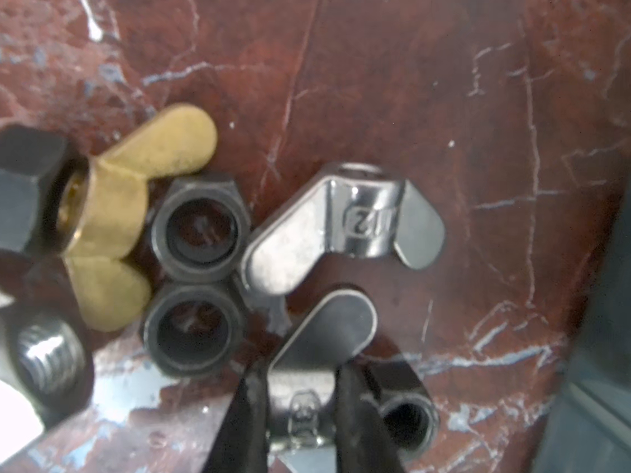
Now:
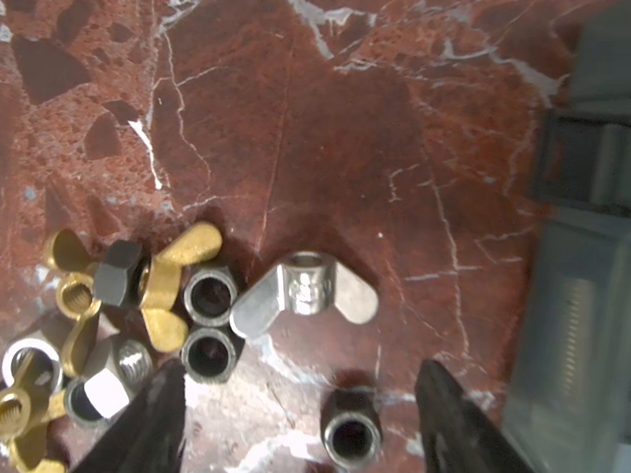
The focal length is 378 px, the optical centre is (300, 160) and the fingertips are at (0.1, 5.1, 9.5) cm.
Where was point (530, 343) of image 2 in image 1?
[618, 285]
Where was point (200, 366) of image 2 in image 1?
[169, 347]
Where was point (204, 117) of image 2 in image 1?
out of view
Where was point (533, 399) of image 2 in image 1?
[630, 349]
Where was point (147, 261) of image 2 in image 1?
[78, 169]
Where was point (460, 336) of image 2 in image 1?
[527, 280]
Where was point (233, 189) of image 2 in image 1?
[238, 54]
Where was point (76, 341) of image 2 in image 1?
out of view
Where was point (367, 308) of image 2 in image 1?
[431, 247]
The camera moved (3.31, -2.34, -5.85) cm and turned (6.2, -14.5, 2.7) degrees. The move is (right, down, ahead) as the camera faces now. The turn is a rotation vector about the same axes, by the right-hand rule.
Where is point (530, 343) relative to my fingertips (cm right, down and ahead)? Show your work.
In image 1: (618, 285)
Lens distortion: small
With the camera's turn undone = (618, 285) rotated by (-6.2, 14.5, -2.7) degrees = (868, 360)
Disparity in x = 868 - 530 = 338 px
Pixels from centre = 868 - 300 = 568 px
Depth = (focal length · move right - pixels from centre · move ahead) / disparity = (378 · 3.31 - 568 · (-5.85)) / 338 = (1251.18 - (-3322.8)) / 338 = 4573.98 / 338 = 13.5 cm
Right of the camera ≈ 8.3 cm
Down from the camera ≈ 6.1 cm
From the fingertips = (right, down, depth) - fingertips = (8.3, 6.1, 13.5) - (0.1, 5.1, 9.5) = (8.2, 1.0, 4.0) cm
Is that point where the fingertips would close? no
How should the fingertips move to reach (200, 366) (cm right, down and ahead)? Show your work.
In image 1: (169, 347)
Lens distortion: small
With the camera's turn undone = (169, 347) rotated by (-6.2, 14.5, -2.7) degrees = (275, 394)
Disparity in x = 275 - 200 = 75 px
Pixels from centre = 275 - 300 = -25 px
Depth = (focal length · move right - pixels from centre · move ahead) / disparity = (378 · 3.31 - (-25) · (-5.85)) / 75 = (1251.18 - 146.25) / 75 = 1104.93 / 75 = 14.7 cm
Right of the camera ≈ -3.9 cm
Down from the camera ≈ 7.5 cm
From the fingertips = (right, down, depth) - fingertips = (-3.9, 7.5, 14.7) - (0.1, 5.1, 9.5) = (-4.0, 2.4, 5.2) cm
Is that point where the fingertips would close? no
